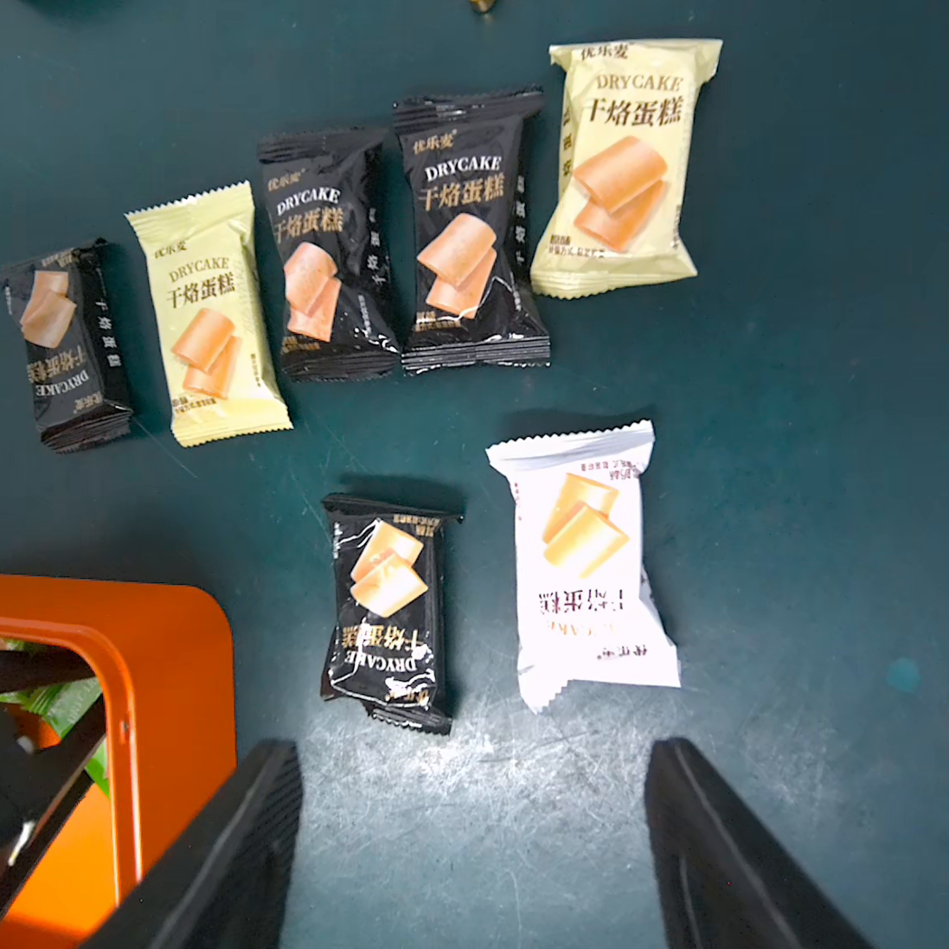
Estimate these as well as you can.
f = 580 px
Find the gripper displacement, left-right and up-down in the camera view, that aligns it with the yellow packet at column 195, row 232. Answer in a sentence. The alignment correction needed for the yellow packet at column 195, row 232 in the end effector's frame is 103 mm left and 58 mm up.
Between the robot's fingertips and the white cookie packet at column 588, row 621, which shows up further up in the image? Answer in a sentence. In the image, the white cookie packet at column 588, row 621 appears further up.
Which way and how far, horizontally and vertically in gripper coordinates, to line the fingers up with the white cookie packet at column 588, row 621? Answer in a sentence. It's 48 mm right and 48 mm down in the gripper's frame.
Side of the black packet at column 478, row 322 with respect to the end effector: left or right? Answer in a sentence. The lateral correction needed for the black packet at column 478, row 322 is to the right.
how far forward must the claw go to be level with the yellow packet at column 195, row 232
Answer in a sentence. Along the tool axis, the yellow packet at column 195, row 232 sits beyond the tool tip by 186 mm.
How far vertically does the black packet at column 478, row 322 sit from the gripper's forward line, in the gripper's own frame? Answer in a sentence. The end-effector-frame vertical offset from the gripper line to the black packet at column 478, row 322 comes out to 36 mm up.
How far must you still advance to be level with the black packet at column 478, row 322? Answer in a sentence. The fingertips would draw even with the black packet at column 478, row 322 after a forward move of 139 mm.
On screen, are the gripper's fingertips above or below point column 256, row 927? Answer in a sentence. In the camera image, the gripper's fingertips are above point column 256, row 927.
